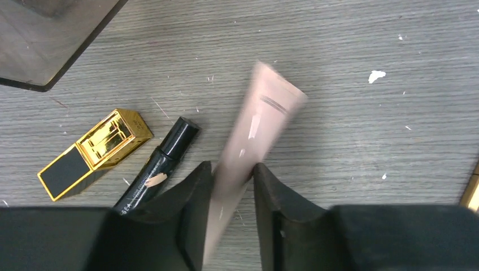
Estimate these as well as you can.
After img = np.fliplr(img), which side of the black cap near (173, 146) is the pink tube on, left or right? Left
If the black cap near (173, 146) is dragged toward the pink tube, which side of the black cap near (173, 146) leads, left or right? Right
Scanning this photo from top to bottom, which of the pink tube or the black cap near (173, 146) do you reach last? The black cap
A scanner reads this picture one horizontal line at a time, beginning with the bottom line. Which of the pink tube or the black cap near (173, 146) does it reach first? The black cap
